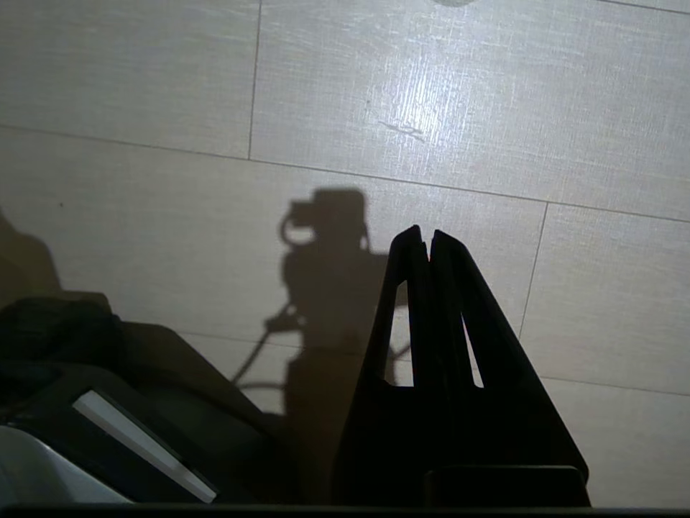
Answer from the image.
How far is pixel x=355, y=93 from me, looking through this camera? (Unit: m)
About 0.464 m.

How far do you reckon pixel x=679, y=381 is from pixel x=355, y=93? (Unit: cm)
48.8 cm or so.

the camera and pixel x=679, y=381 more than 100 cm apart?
no

